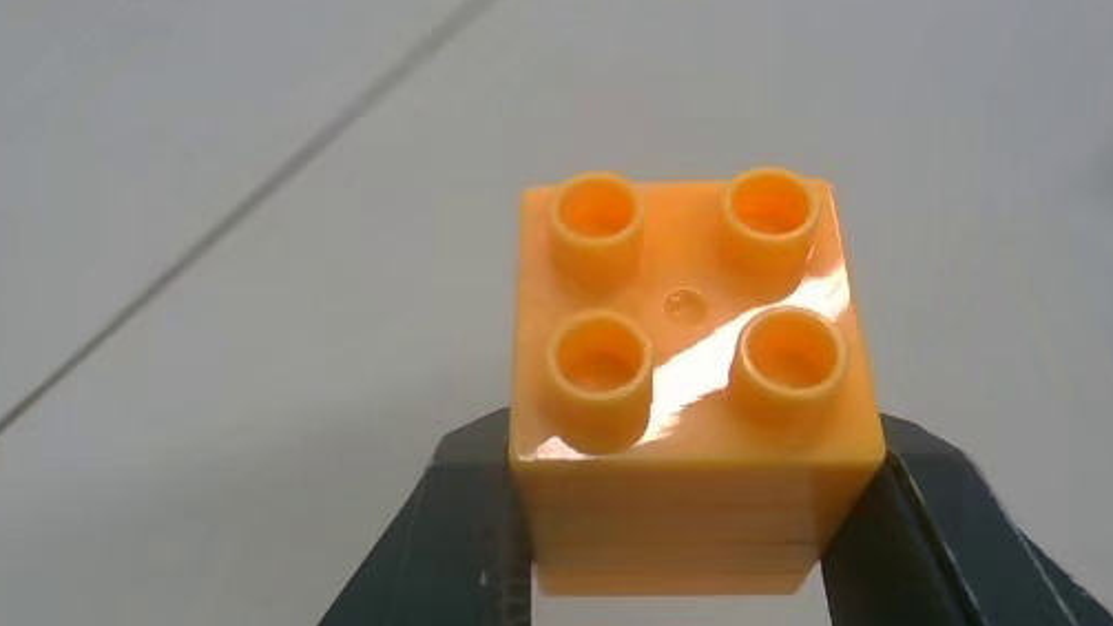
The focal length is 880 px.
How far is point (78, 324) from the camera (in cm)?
19.7
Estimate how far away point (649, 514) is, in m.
0.083
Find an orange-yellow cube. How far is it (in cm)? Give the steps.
Pixel: (698, 432)
Endpoints: (514, 381), (870, 381)
Size in pixels = 870 - 514 = 356 px
Physical size ≈ 3.3 cm
Distance = focal length · physical size / size in pixels = 880 · 3.3 / 356 = 8.2 cm
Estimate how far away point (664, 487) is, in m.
0.079
